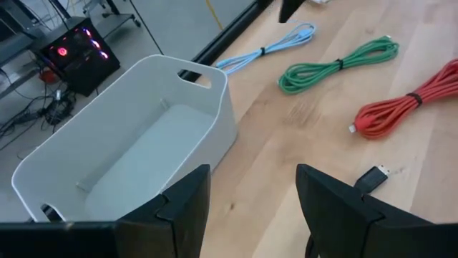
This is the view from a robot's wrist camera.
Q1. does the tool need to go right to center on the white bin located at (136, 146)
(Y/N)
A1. N.

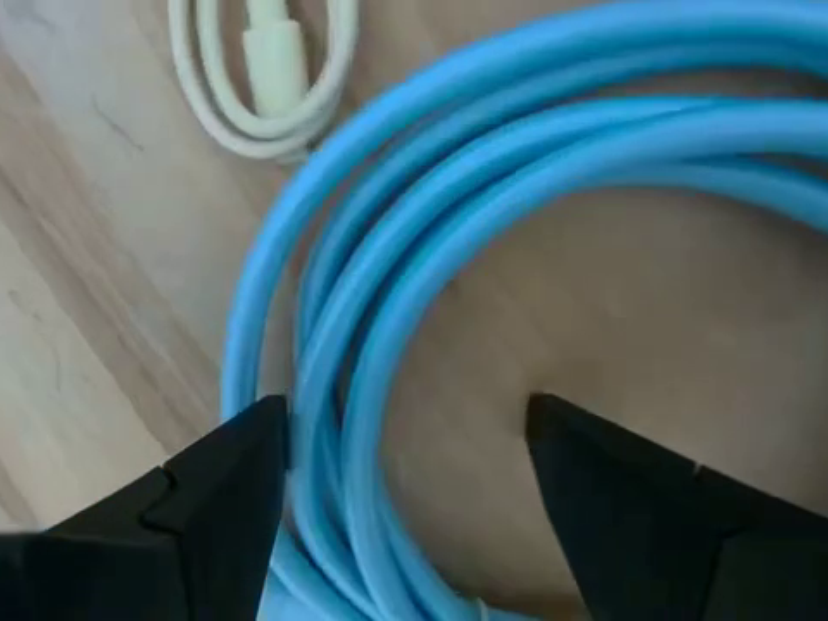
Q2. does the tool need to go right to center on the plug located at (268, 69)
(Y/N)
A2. N.

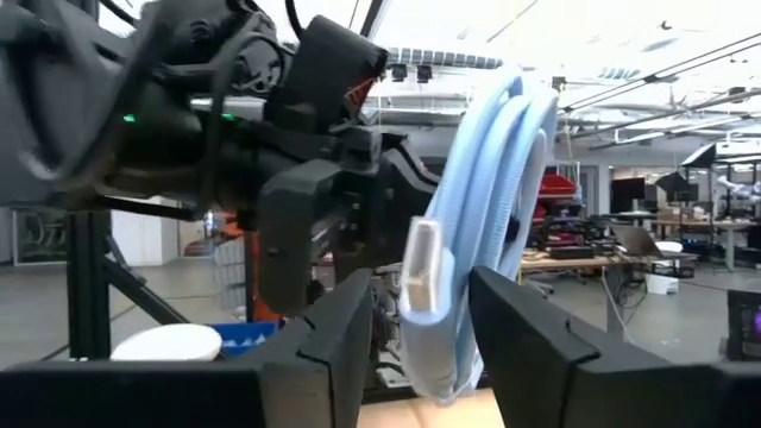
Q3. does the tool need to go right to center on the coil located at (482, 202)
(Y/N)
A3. Y.

